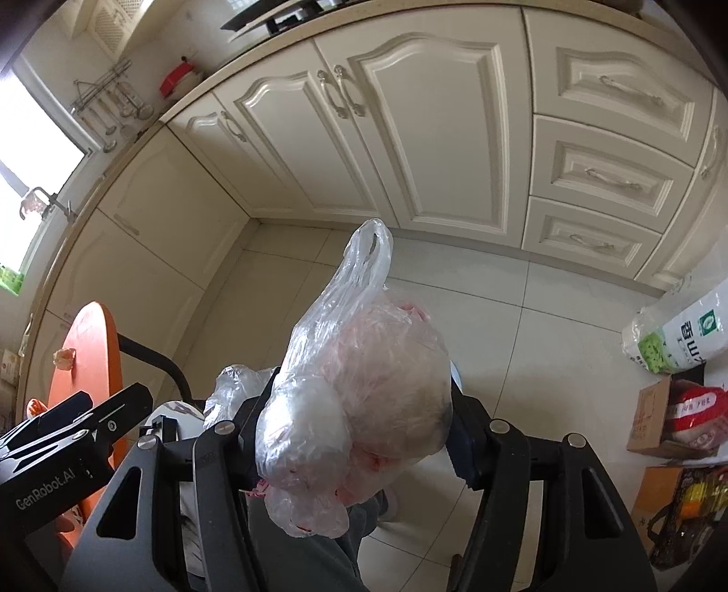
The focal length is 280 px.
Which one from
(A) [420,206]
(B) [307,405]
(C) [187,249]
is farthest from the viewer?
(C) [187,249]

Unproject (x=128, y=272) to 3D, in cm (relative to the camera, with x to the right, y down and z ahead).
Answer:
(-92.8, -10.9, 85.1)

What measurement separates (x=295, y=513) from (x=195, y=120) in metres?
1.131

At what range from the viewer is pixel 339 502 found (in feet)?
0.250

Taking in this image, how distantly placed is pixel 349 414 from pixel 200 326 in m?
1.383

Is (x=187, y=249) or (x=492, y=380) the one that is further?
(x=187, y=249)

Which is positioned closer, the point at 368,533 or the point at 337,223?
the point at 368,533

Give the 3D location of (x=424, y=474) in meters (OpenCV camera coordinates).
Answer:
(0.180, 0.477, 0.643)

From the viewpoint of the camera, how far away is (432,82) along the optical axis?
16.30 inches

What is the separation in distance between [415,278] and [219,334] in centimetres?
88.0

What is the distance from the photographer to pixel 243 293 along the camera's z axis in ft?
3.989

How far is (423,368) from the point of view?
8.6 cm

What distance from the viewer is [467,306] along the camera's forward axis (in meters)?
0.824

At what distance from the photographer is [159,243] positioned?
94.9 centimetres

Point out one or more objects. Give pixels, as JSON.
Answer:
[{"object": "rice bag", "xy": [678, 337]}]

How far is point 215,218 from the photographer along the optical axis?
116.6 centimetres

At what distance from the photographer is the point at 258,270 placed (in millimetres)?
1250

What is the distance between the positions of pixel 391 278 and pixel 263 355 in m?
0.557
